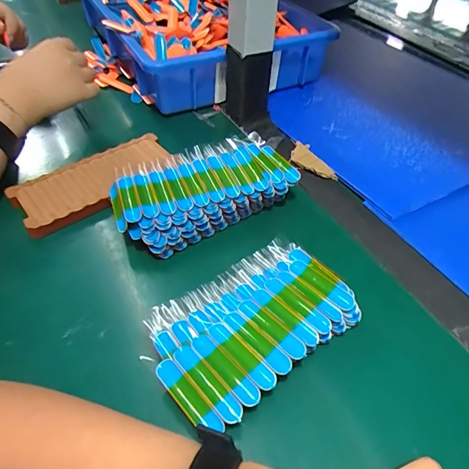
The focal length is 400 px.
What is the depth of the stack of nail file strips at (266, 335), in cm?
31.2
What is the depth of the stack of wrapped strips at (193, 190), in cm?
39.9
